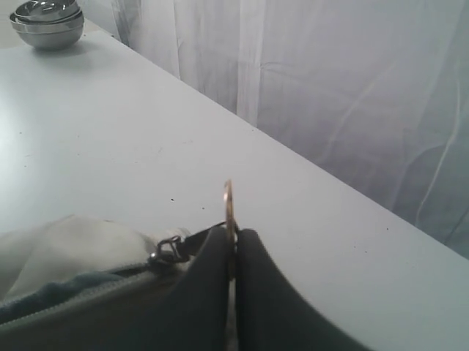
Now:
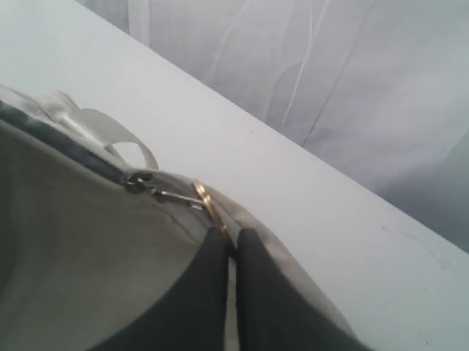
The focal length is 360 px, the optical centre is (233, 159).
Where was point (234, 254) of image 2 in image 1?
on the gripper
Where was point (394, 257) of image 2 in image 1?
out of view
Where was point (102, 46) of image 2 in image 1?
[213, 128]
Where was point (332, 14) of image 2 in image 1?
out of view
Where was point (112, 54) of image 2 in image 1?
[222, 136]
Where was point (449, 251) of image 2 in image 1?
out of view
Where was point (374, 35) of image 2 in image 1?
out of view
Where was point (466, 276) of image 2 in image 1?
out of view
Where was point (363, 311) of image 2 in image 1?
out of view
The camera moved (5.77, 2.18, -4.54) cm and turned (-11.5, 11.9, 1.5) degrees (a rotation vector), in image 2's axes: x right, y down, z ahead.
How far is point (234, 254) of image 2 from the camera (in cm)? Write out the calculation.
In image 1: it moves with the camera, so can't triangulate
Depth by eye ≈ 10.5 cm
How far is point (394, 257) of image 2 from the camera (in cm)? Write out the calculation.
In image 1: out of view, so can't triangulate
Depth by eye ≈ 39.6 cm
